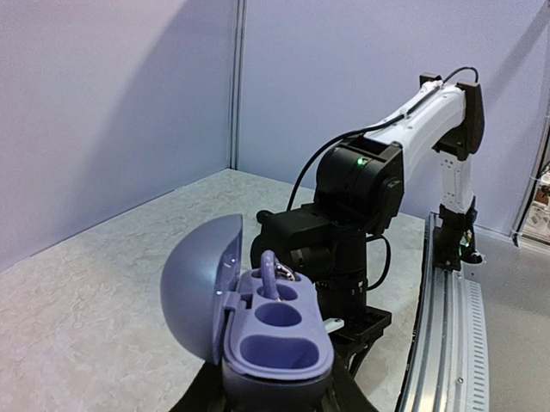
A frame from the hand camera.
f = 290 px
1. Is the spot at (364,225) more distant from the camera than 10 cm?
yes
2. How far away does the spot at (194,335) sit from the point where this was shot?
6.8 cm
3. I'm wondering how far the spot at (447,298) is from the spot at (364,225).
36.3 cm
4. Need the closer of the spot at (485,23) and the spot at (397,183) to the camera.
the spot at (397,183)
